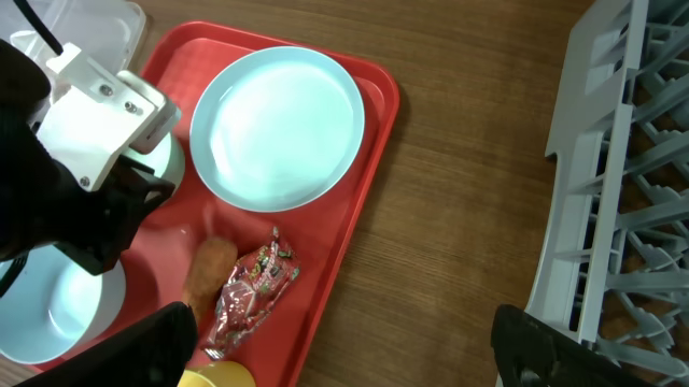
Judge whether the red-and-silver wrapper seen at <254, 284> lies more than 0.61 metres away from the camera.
No.
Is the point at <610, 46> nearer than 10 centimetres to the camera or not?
No.
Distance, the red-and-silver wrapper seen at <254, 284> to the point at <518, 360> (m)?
0.275 metres
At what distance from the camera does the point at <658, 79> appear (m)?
The depth is 0.317 metres.
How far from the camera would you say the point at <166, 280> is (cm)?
Looks like 35.2 centimetres.
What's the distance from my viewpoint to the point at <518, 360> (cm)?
The depth is 8.1 centimetres.
